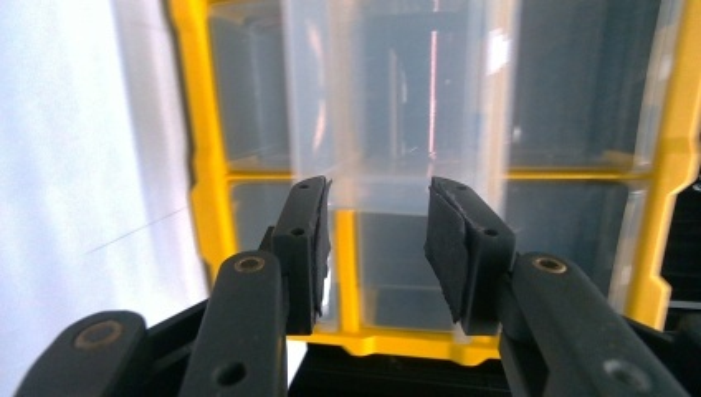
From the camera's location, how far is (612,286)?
229 millimetres

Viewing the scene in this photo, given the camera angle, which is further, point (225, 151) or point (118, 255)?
point (225, 151)

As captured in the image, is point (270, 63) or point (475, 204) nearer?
point (475, 204)

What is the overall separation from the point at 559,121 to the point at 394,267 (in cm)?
16.9

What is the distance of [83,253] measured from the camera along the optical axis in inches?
7.12

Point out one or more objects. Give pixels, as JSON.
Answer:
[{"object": "clear drawer", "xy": [397, 106]}]

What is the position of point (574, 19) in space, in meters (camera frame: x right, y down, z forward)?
(0.162, -0.129, 0.257)

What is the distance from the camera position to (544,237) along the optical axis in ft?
0.78

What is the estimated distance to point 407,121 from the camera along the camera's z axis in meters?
0.23

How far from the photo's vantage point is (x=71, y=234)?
175 millimetres

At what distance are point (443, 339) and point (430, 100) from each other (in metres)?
0.17

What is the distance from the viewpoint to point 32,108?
0.16 metres

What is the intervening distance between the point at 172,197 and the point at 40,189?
86 millimetres

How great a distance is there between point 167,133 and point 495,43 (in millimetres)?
213

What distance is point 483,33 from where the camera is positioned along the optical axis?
0.20 meters

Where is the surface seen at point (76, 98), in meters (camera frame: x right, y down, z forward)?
(-0.136, -0.050, 0.177)

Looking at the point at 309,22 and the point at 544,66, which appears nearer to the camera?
the point at 309,22

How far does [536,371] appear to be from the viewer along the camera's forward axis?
6.4 centimetres
